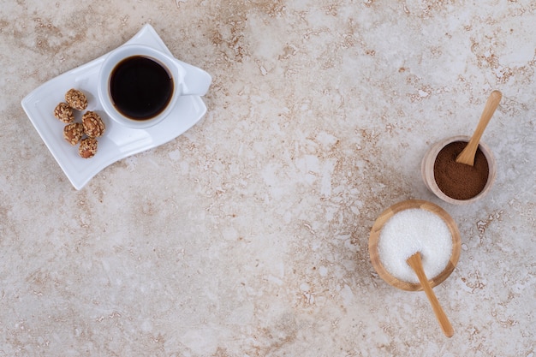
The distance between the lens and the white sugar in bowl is 26.1 inches.
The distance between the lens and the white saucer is 26.4 inches.
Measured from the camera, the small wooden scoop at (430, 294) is 25.1 inches away.
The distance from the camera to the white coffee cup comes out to 25.3 inches.
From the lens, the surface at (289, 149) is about 27.6 inches away.
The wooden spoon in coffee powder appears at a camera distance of 24.7 inches.
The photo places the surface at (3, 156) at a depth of 27.6 inches.
